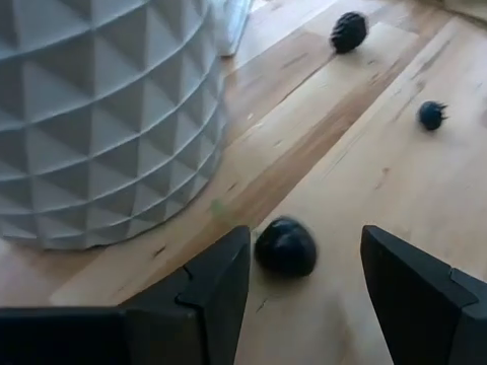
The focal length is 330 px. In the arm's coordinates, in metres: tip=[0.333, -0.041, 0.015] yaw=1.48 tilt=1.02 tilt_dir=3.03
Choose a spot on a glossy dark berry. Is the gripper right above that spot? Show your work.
Glossy dark berry: pixel (285, 253)
Where the gripper would land: (307, 265)
Error right in the image ≈ -0.008 m
Error up in the image ≈ 0.003 m
Image right, in the arm's axes = (cos(yaw), sin(yaw)) = (cos(1.48), sin(1.48)) = (0.091, 0.996)
Image up, in the arm's axes = (-sin(yaw), cos(yaw)) = (-0.996, 0.091)
Move = error right × image right + error up × image up = -0.008 × (0.091, 0.996) + 0.003 × (-0.996, 0.091) = (-0.004, -0.008) m
New position = tip + move = (0.333, -0.041) + (-0.004, -0.008) = (0.329, -0.049) m
Length of the move = √((-0.004)² + (-0.008)²) = 0.009 m
Lined up (within 0.02 m)? 0.009 < 0.02, so yes
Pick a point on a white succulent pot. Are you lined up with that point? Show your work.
White succulent pot: pixel (91, 121)
Where the gripper would land: (307, 265)
Error right in the image ≈ -0.065 m
Error up in the image ≈ 0.019 m
Image right, in the arm's axes = (cos(yaw), sin(yaw)) = (cos(1.48), sin(1.48)) = (0.091, 0.996)
Image up, in the arm's axes = (-sin(yaw), cos(yaw)) = (-0.996, 0.091)
Move = error right × image right + error up × image up = -0.065 × (0.091, 0.996) + 0.019 × (-0.996, 0.091) = (-0.025, -0.063) m
New position = tip + move = (0.333, -0.041) + (-0.025, -0.063) = (0.308, -0.104) m
Length of the move = √((-0.025)² + (-0.063)²) = 0.068 m
Lined up (within 0.02 m)? 0.068 ≥ 0.02, so no
